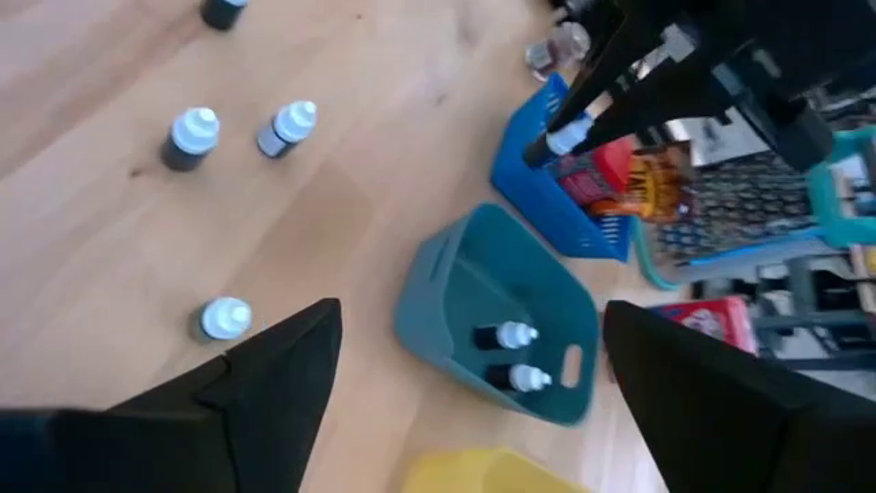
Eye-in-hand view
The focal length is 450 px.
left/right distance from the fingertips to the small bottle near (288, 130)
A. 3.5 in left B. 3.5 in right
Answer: A
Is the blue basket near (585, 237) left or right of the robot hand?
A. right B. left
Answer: A
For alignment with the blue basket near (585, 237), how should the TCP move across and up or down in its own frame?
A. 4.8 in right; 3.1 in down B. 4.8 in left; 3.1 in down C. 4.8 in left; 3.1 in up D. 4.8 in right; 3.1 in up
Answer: A
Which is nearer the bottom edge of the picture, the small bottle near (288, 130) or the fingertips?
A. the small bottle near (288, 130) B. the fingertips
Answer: B
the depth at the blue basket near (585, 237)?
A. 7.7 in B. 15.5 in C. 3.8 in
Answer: B
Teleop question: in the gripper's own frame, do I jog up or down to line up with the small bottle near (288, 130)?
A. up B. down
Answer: A
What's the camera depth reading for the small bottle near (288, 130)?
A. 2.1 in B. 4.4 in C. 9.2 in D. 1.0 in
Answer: C
